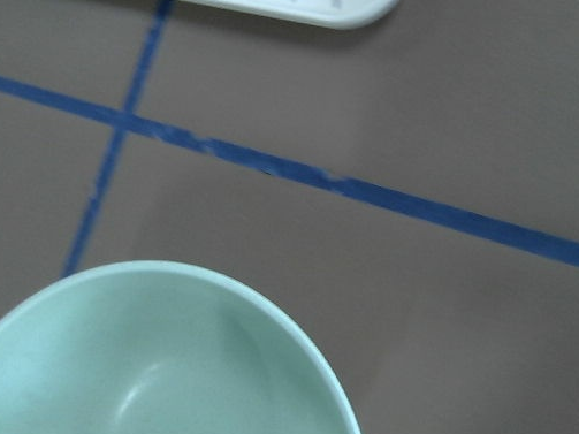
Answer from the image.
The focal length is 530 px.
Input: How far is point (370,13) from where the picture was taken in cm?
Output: 25.5 cm
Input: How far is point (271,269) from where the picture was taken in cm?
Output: 26.2 cm
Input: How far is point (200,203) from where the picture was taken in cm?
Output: 28.3 cm
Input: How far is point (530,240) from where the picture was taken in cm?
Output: 22.2 cm
